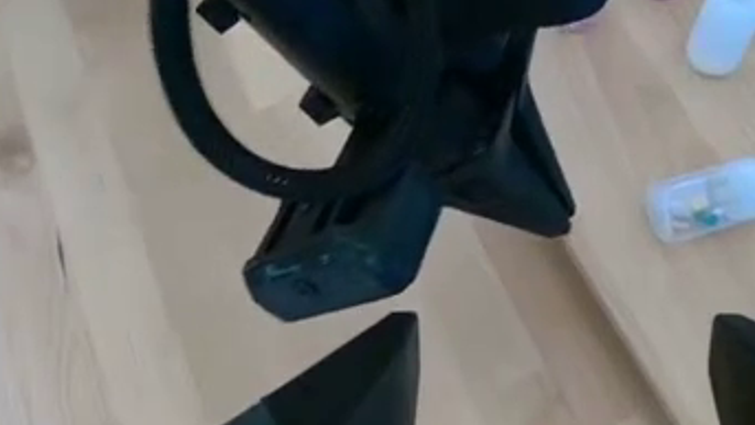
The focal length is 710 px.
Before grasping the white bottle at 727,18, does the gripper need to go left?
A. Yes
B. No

B.

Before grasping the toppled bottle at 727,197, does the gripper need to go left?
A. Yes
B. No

B.

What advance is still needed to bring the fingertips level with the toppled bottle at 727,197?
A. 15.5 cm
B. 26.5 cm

B.

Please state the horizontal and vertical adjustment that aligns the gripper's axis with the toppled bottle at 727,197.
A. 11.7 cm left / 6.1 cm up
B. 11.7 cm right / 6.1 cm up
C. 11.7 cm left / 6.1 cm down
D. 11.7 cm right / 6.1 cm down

D.

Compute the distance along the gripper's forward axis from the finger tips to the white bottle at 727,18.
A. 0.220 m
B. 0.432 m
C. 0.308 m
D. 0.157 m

C.

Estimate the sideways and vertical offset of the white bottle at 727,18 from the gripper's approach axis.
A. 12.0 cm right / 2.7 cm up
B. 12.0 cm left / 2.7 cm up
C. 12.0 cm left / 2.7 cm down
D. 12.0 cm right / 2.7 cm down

A.

